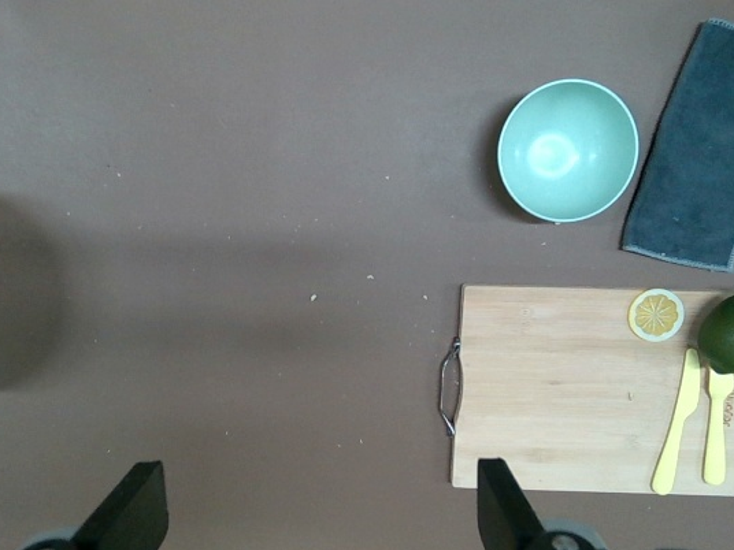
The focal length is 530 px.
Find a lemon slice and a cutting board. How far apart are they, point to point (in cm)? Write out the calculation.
Lemon slice: at (657, 308), depth ~ 56.4 cm
Cutting board: at (568, 397), depth ~ 58.6 cm
Difference in the image plane ~ 13.3 cm
Depth difference = 58.6 - 56.4 = 2.2 cm
Distance = sqrt(difference in the image plane**2 + depth difference**2) = sqrt(13.3**2 + 2.2**2) = 13.5 cm
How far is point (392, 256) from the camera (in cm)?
57.8
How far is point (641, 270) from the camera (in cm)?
57.4
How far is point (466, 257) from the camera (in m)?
0.576
